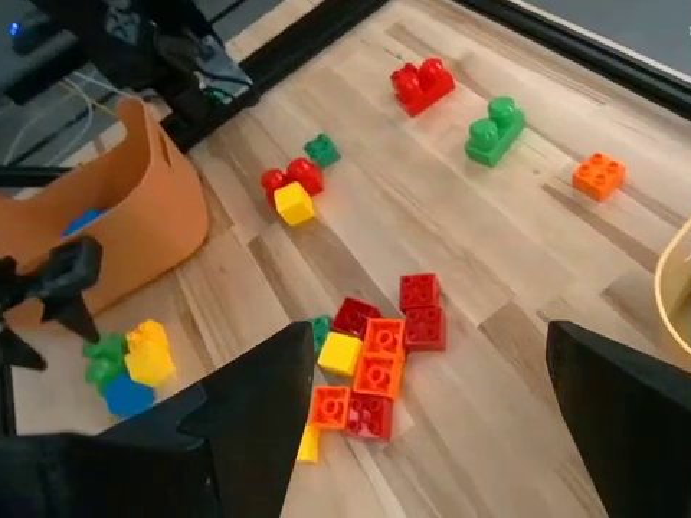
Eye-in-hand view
The physical width of the green block @ (495, 130) comes out to 0.039 meters.
The small blue block @ (128, 396) and the yellow block @ (291, 196) sit about 0.252 meters from each other.
The span of the red block @ (422, 85) from edge to edge is 0.062 meters.
For the red block @ (422, 85) versus the green block @ (495, 130), closer to the camera is the green block.
The longest measurement of the green block @ (495, 130) is around 0.066 meters.
The estimated distance from the red block @ (422, 85) to the green block @ (495, 130) is 0.125 meters.
The yellow block @ (291, 196) has a depth from the camera of 0.500 meters.
